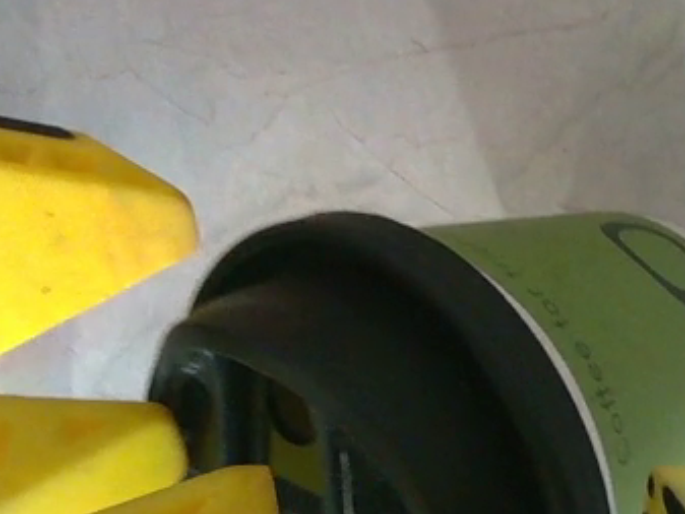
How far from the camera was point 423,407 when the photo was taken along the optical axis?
9.8cm

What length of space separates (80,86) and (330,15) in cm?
17.2

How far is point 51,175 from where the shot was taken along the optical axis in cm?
18.2

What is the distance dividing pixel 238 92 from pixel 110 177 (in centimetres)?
12.7

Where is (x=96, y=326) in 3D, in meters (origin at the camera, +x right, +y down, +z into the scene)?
(-0.119, 0.033, 0.413)

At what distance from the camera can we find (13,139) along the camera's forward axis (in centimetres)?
19.0

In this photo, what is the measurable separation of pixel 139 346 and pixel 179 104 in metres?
0.119

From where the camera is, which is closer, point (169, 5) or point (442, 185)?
point (442, 185)

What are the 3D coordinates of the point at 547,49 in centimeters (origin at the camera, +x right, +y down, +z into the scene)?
(5.5, -5.6, 20.8)

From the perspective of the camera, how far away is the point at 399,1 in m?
0.241

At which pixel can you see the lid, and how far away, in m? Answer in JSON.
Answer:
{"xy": [415, 409], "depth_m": 0.098}

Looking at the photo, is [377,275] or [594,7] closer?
[377,275]

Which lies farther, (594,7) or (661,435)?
(594,7)

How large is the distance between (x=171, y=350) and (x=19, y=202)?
0.264 feet

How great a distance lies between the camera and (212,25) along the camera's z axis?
31.0 centimetres

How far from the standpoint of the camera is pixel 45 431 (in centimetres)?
12.1

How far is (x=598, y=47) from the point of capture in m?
0.196

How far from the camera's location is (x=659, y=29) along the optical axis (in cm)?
18.4
